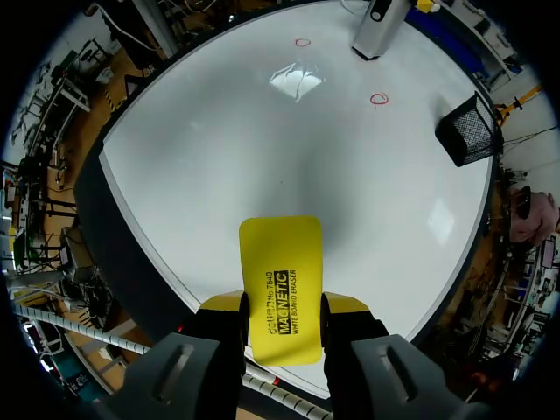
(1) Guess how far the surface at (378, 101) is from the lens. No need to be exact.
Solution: 20 centimetres
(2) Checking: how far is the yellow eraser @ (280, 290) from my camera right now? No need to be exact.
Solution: 10 centimetres
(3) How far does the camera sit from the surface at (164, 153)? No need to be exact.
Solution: 19 centimetres
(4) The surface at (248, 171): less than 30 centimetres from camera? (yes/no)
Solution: Yes
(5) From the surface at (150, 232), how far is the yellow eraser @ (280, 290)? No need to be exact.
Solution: 18 centimetres
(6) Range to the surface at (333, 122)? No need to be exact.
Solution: 19 centimetres
